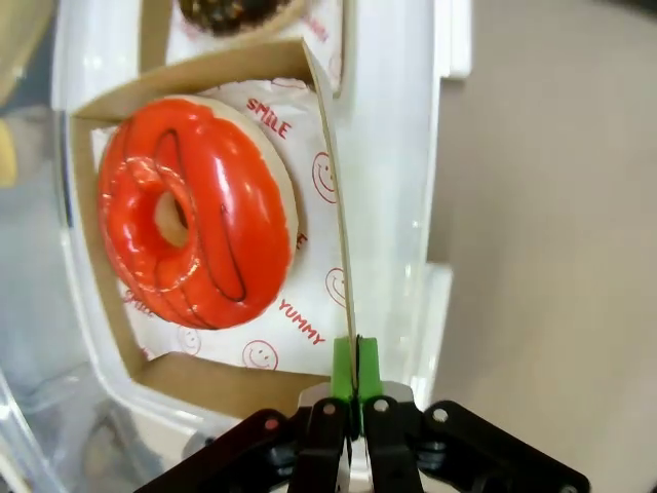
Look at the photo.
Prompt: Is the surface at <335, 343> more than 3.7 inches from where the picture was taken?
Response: yep

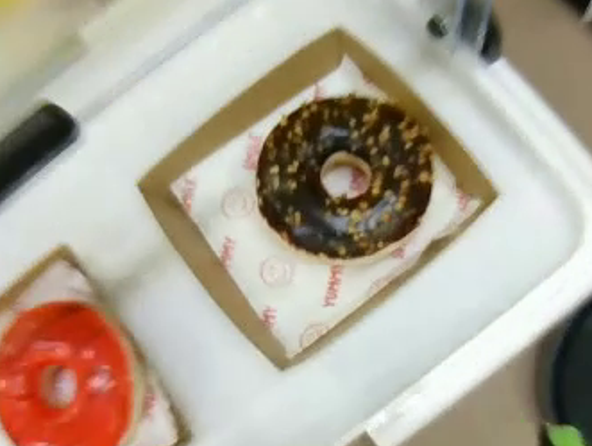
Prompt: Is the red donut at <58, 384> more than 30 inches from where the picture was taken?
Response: nope

